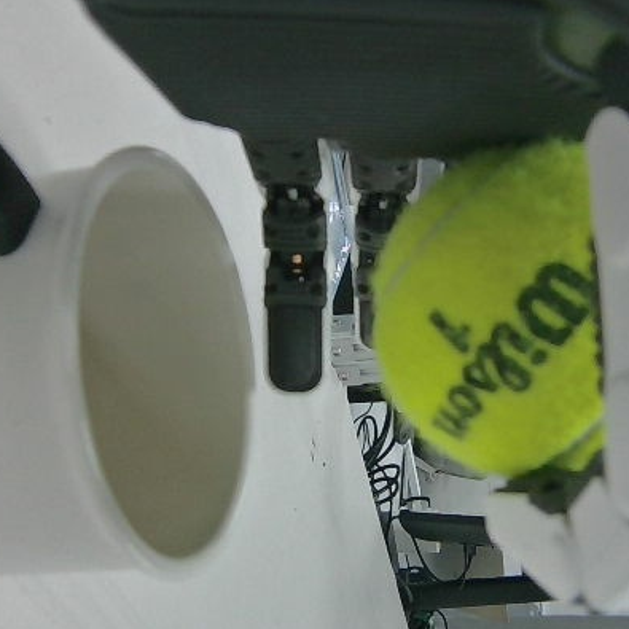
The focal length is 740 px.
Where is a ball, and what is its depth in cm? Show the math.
Position in the image: (499, 319)
Opposite edges: (473, 157), (494, 474)
Apparent span = sqrt((494 - 473)^2 + (474 - 157)^2) = 318 px
Real span: about 5.1 cm
Distance = focal length * real span / apparent span = 740 * 5.1 / 318 = 11.9 cm
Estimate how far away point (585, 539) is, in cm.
9.6
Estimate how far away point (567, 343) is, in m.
0.109
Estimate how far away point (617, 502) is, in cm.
8.6
